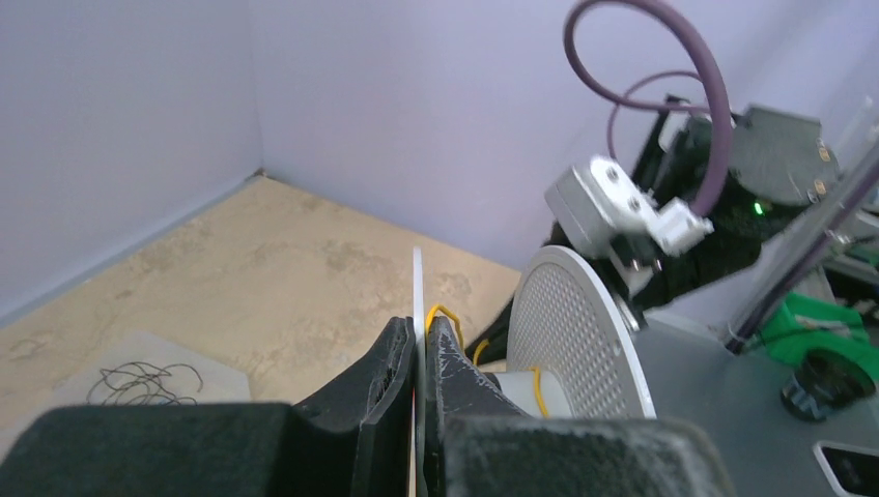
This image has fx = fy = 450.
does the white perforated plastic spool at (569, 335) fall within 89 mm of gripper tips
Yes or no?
Yes.

